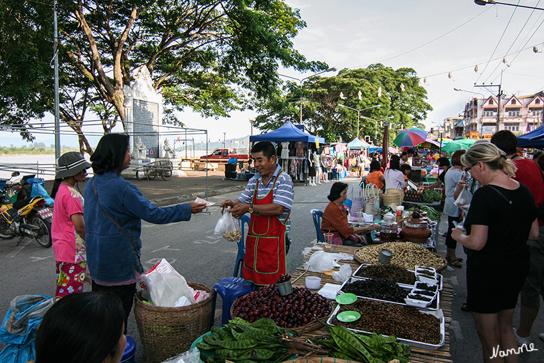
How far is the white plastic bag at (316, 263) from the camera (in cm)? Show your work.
Endpoints: (303, 265), (333, 265)
True span ≈ 29.9 cm
Span in pixels = 333 − 303 = 30 px
Focal length ≈ 340 px
Distance = focal length × true span / span in pixels = 340 × 29.9 / 30 = 338.9 cm
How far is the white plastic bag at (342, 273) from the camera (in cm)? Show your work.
Endpoints: (334, 279), (351, 267)
True span ≈ 19.7 cm
Span in pixels = √((351 − 334)² + (279 − 267)²) = 21 px
Distance = focal length × true span / span in pixels = 340 × 19.7 / 21 = 319.0 cm
